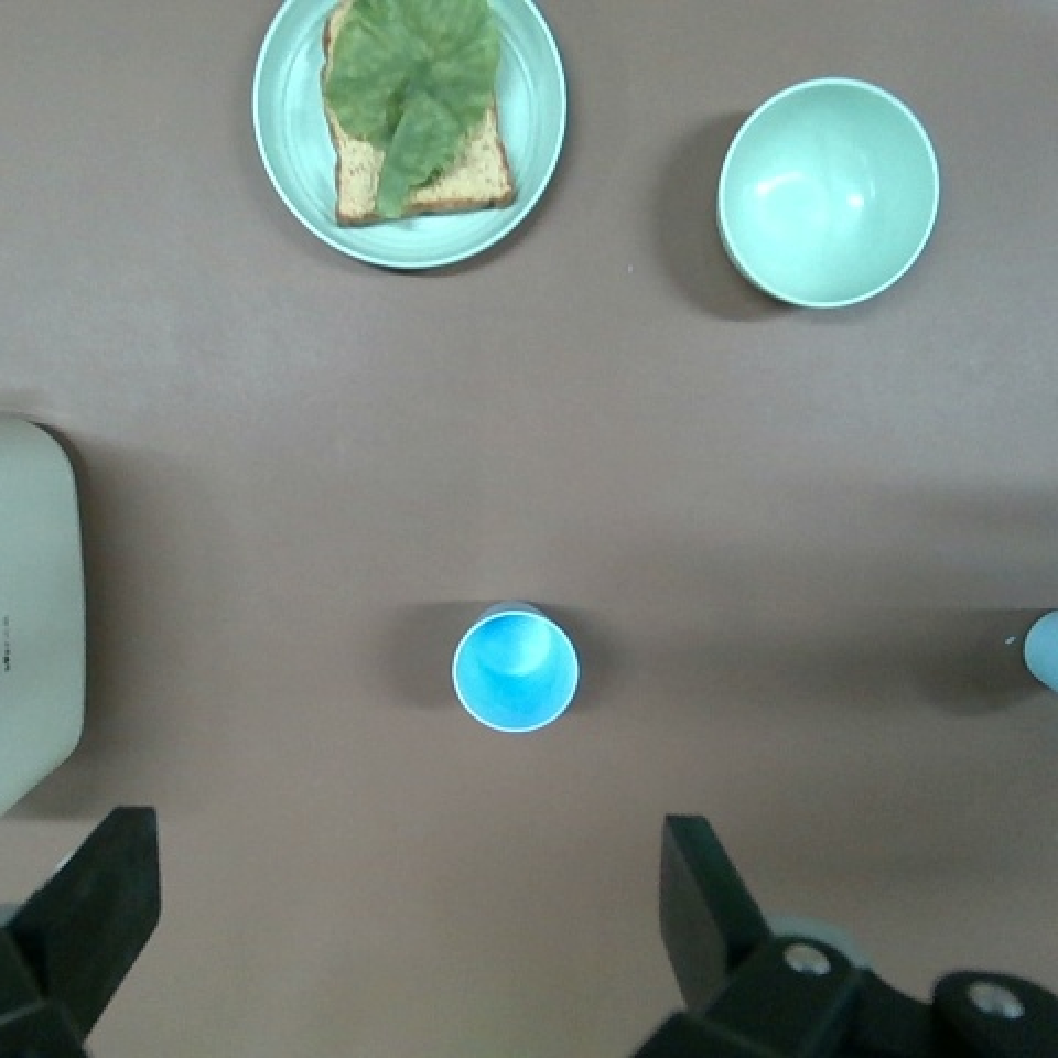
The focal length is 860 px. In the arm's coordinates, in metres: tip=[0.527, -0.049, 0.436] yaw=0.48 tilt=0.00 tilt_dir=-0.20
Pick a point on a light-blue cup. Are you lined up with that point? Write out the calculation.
Light-blue cup: at (514, 662)
Where the gripper would land: (449, 570)
Offset right in the picture: about 0.045 m
Offset up in the picture: about -0.064 m
Picture right, in the arm's axes = (cos(yaw), sin(yaw)) = (cos(0.48), sin(0.48)) = (0.887, 0.462)
Picture up, in the arm's axes = (-sin(yaw), cos(yaw)) = (-0.462, 0.887)
Move = offset right * picture right + offset up * picture up = 0.045 * (0.887, 0.462) + (-0.064) * (-0.462, 0.887) = (0.069, -0.036) m
New position = tip + move = (0.527, -0.049) + (0.069, -0.036) = (0.596, -0.085) m
Length of the move = sqrt(0.069^2 + (-0.036)^2) = 0.078 m
Lined up (within 0.02 m)? 0.078 >= 0.02, so no
